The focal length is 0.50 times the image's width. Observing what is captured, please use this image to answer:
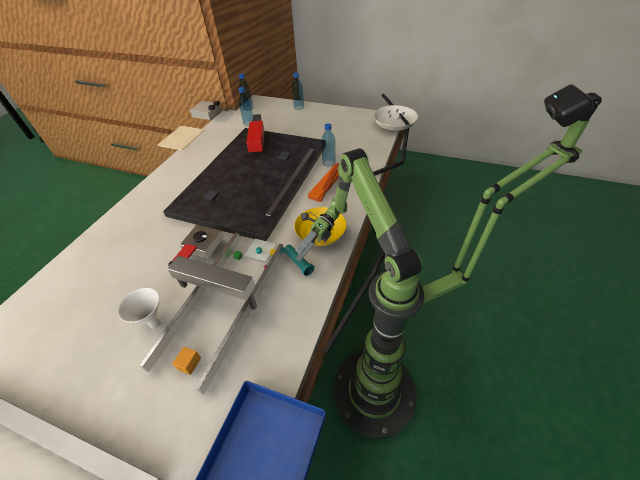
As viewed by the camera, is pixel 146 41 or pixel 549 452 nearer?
pixel 549 452

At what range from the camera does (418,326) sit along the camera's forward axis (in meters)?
1.966

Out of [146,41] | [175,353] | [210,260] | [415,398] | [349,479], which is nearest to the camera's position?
[175,353]

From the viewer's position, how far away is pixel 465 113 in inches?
109.97

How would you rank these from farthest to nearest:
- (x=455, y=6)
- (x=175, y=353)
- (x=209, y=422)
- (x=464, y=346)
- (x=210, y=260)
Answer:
1. (x=455, y=6)
2. (x=464, y=346)
3. (x=210, y=260)
4. (x=175, y=353)
5. (x=209, y=422)

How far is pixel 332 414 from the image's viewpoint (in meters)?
1.664

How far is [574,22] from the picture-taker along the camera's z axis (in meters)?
2.161

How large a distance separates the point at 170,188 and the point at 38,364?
0.914 m

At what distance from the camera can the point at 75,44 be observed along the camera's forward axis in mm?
2271

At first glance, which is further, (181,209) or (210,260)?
(181,209)

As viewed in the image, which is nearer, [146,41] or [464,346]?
[464,346]

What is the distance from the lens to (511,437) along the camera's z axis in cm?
156.3

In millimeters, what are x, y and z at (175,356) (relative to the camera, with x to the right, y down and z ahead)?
(-470, 379, 1079)

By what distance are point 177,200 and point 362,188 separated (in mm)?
1007

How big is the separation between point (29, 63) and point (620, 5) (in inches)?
162.13

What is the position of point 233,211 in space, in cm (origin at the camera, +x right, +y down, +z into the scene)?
(-38.9, -12.8, 149.2)

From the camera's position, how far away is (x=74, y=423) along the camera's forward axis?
95.6 centimetres

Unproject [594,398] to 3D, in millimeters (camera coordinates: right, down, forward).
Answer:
(1375, 794, 1661)

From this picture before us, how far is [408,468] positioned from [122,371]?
1.279m

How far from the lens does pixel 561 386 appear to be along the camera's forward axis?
1.706 metres

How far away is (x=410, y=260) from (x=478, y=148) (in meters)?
2.541

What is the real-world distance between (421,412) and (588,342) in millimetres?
1057

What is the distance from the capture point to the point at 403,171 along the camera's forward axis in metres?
2.995
